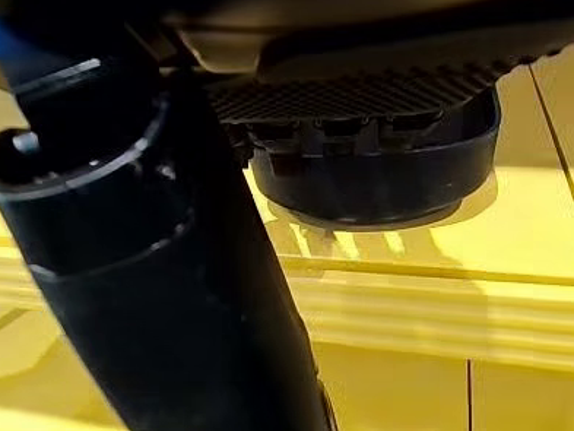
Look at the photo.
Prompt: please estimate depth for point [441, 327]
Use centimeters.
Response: Around 18.8 cm

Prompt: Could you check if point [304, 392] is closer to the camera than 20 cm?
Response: Yes

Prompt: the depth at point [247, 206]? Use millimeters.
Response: Around 69 mm

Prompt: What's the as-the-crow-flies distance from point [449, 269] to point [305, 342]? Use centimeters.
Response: Around 12.7 cm

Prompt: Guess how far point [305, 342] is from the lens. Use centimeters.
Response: Around 8.0 cm

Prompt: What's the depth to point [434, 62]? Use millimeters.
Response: Around 66 mm

